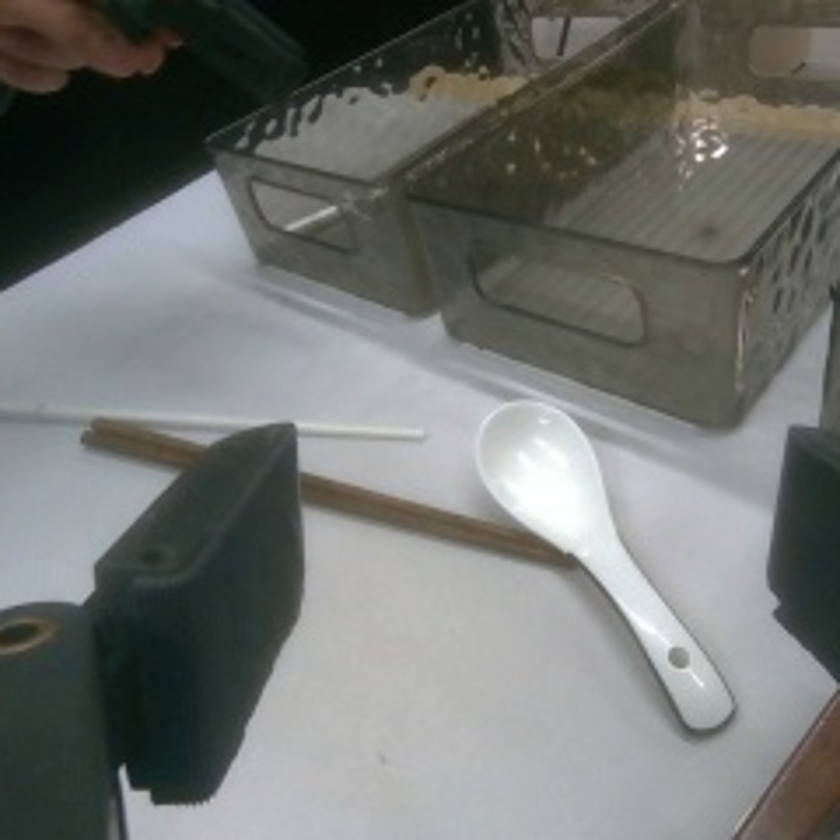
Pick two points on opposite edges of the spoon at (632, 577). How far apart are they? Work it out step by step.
Actual size ≈ 12.8 cm
Opposite edges: (494, 412), (730, 693)
Apparent size = √((730 - 494)² + (693 - 412)²) = 367 px
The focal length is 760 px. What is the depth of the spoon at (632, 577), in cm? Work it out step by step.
Depth = focal length · actual size / apparent size = 760 · 12.8 / 367 = 26.5 cm
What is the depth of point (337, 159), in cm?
49.7
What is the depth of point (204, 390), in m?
0.383
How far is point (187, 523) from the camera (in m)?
0.076
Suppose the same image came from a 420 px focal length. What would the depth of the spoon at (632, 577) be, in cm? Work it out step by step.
Depth = focal length · actual size / apparent size = 420 · 12.8 / 367 = 14.6 cm
